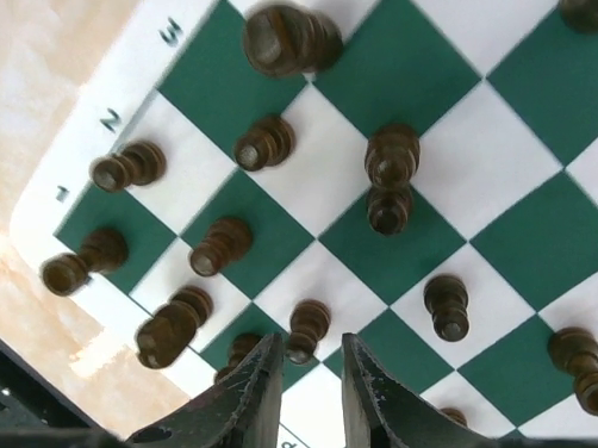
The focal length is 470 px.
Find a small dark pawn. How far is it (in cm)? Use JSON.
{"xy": [103, 253], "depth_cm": 17.0}
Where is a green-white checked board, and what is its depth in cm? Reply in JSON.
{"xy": [558, 184], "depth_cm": 14.6}
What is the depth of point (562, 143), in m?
0.141
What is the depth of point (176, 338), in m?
0.161
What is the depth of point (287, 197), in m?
0.163
